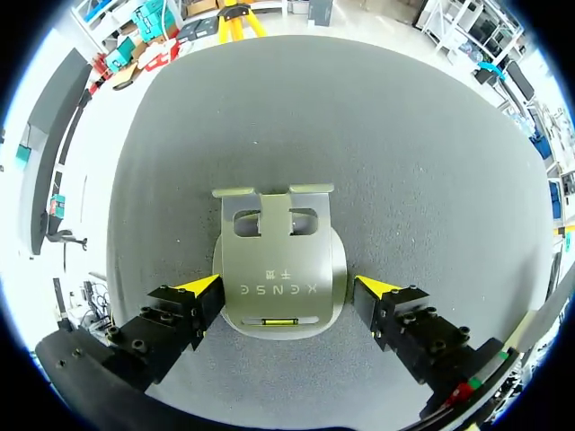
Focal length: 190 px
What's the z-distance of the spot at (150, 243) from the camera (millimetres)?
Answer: It's roughly 112 millimetres from the lens.
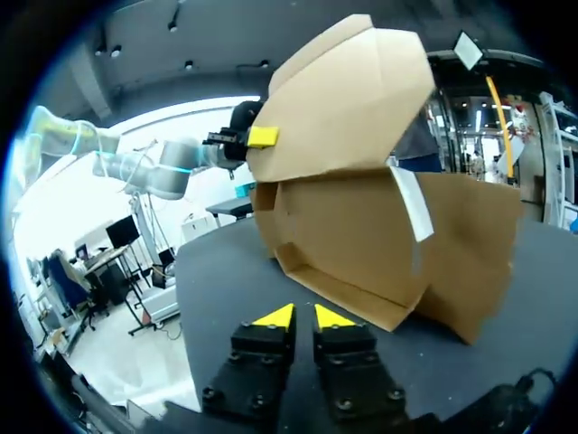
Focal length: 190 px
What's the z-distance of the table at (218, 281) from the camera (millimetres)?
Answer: It's roughly 314 millimetres from the lens.
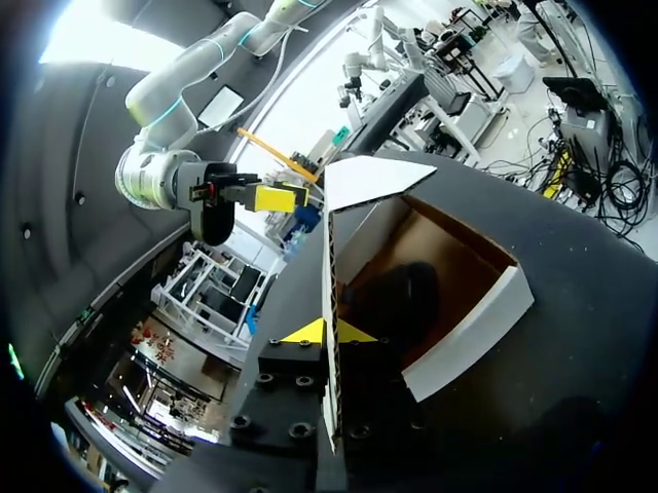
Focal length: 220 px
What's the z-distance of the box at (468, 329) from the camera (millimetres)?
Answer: It's roughly 86 millimetres from the lens.
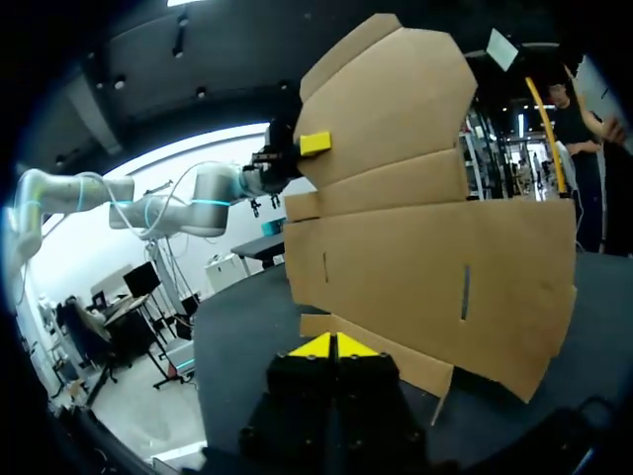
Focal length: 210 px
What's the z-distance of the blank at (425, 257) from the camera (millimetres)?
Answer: It's roughly 161 millimetres from the lens.
